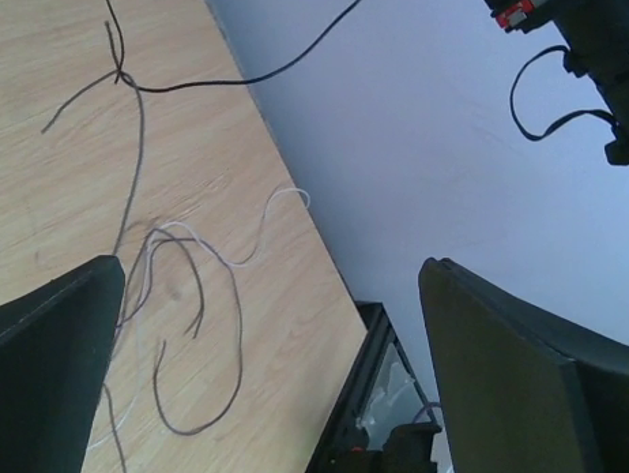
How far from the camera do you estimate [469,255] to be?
814mm

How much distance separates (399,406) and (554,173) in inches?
16.39

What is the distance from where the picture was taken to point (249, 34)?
2.491ft

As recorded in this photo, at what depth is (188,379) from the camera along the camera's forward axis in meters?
0.510

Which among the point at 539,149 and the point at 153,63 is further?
the point at 539,149

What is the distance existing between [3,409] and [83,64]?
0.475 metres

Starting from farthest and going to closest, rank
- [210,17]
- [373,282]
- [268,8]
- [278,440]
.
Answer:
[373,282] → [268,8] → [210,17] → [278,440]

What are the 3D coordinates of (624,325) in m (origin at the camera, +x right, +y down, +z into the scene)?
(0.427, 0.121, 0.785)

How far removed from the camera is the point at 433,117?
0.732 meters

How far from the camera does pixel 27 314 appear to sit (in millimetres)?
95

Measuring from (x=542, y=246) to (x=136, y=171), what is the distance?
21.93 inches

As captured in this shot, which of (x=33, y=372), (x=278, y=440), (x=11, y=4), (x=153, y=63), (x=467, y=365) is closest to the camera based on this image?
(x=33, y=372)

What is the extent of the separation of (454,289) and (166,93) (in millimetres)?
522

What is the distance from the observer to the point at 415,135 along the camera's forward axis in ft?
2.467

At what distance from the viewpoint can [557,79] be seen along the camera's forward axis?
0.661 meters

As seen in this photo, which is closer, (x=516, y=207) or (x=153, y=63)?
(x=153, y=63)

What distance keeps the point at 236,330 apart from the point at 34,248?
0.246 m

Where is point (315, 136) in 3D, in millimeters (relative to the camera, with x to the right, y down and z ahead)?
(-2, -151, 803)

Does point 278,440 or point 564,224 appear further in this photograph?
point 564,224

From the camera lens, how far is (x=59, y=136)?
1.453 feet

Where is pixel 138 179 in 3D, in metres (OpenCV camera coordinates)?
(-0.175, -0.057, 0.512)

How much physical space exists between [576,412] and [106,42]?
0.549 metres

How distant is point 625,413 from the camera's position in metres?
0.066
